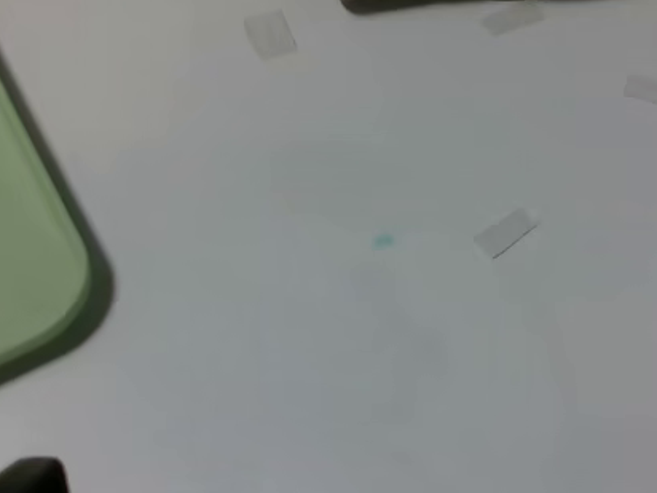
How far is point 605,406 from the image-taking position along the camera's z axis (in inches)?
14.58

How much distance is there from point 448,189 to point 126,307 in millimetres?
147

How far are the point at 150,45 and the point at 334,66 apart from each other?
9.1cm

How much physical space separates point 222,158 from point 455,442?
0.553 feet

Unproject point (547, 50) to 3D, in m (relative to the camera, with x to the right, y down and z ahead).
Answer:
(0.106, -0.095, 0.469)

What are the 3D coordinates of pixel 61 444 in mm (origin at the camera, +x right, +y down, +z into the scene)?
(-101, 75, 373)

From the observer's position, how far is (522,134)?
17.44 inches

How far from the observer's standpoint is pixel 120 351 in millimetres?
393

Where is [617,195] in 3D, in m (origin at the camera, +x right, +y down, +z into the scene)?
(0.127, -0.022, 0.422)

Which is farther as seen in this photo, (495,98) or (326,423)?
(495,98)

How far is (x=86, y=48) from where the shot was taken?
19.00 inches

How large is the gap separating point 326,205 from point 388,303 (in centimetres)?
5.7

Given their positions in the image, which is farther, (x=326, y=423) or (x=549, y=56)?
(x=549, y=56)

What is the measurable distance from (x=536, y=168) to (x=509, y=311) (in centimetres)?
7.5

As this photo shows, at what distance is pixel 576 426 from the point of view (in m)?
0.37

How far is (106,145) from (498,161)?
0.585 feet

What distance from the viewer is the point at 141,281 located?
1.346 feet

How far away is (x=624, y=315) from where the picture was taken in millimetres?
391

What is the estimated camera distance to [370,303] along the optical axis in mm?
399

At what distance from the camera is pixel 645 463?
357 mm

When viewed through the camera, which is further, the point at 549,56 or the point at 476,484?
the point at 549,56
